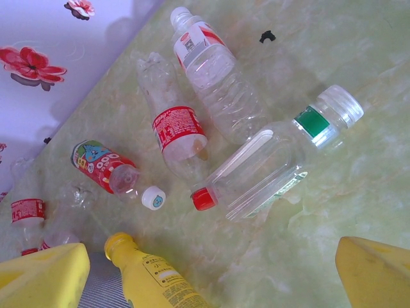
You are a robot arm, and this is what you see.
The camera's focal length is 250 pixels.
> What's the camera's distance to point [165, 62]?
Approx. 376 millimetres.
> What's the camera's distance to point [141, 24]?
Approx. 499 millimetres.
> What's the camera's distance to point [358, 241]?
Approx. 83 millimetres.
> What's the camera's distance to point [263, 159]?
Approx. 252 millimetres.
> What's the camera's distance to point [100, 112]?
Approx. 519 millimetres.
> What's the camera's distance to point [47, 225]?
Approx. 578 millimetres.
